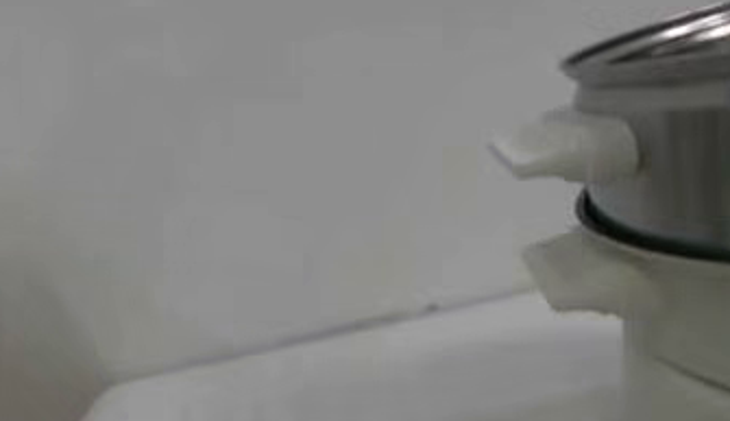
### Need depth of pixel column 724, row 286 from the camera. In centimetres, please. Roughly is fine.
Pixel column 724, row 286 sits about 28 centimetres away.

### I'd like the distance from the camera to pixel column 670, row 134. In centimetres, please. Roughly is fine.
The depth is 29 centimetres.

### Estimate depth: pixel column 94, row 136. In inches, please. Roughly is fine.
Somewhere near 25 inches.

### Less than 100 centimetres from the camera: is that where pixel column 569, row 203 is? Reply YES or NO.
YES.

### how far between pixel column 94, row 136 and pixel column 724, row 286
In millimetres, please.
It's about 534 millimetres.

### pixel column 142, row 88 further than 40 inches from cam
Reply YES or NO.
NO.

